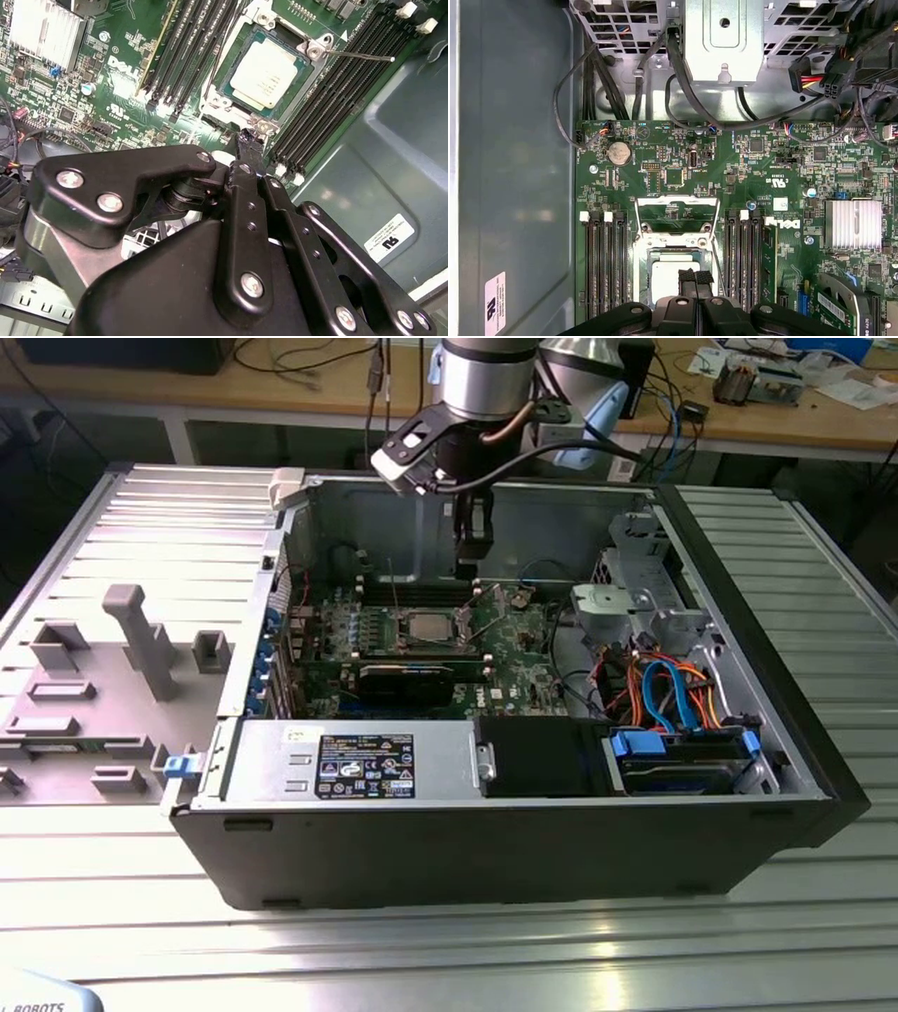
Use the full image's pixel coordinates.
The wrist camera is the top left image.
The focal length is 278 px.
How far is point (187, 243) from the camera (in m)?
0.07
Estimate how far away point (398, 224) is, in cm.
16.1
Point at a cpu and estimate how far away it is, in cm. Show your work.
Position in the image: (265, 74)
Edges: (245, 103), (281, 46)
Size in pixels = sqrt((281 - 245)^2 + (103 - 46)^2) = 67 px
True size: about 5.0 cm
Distance = focal length * true size / size in pixels = 278 * 5.0 / 67 = 20.7 cm
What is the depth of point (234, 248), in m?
0.07
